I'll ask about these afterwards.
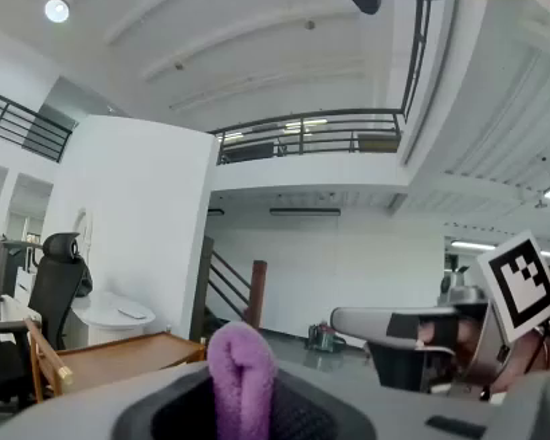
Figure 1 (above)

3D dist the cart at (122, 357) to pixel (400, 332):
0.8 m.
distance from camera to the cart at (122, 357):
0.5 m.
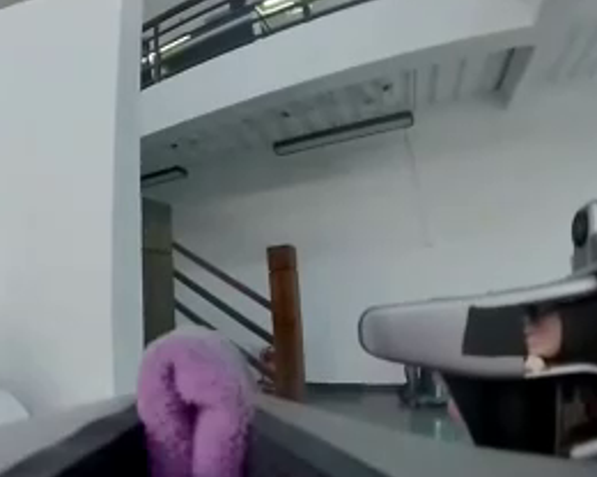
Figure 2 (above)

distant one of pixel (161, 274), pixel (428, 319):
Pixel (161, 274).
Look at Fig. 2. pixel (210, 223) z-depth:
3.6 m.
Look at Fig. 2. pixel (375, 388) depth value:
3.0 m.
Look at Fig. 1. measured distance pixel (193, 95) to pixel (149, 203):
5.0 m.
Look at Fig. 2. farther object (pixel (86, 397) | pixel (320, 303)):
Pixel (320, 303).
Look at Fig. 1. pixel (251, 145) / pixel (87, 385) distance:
3.4 m.
